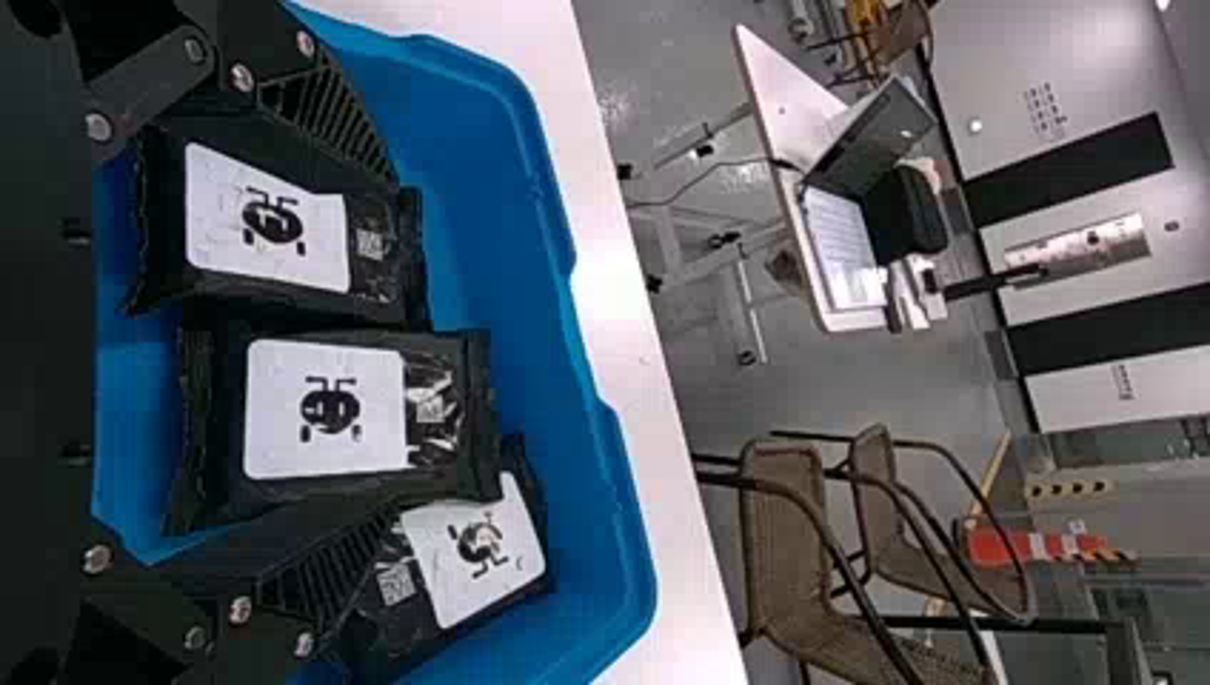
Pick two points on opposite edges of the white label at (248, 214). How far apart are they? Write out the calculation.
Physical size ≈ 6.5 cm
Opposite edges: (185, 204), (346, 231)
Apparent size = √((346 − 185)² + (231 − 204)²) = 163 px
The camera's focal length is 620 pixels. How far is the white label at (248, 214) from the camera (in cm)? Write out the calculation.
Depth = focal length × physical size / apparent size = 620 × 6.5 / 163 = 24.7 cm
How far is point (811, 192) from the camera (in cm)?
116.0
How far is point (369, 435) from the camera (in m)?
0.273
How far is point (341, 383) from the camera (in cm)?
27.0
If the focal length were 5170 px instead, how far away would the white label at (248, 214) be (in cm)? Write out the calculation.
Depth = focal length × physical size / apparent size = 5170 × 6.5 / 163 = 206.2 cm
